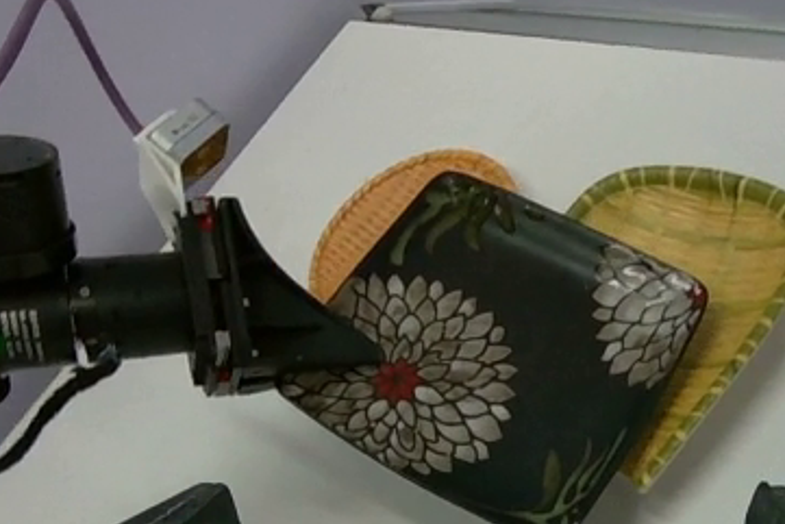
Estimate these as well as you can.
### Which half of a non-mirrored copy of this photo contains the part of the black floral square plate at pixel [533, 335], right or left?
right

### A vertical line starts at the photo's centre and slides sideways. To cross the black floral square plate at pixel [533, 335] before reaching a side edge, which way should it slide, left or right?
right

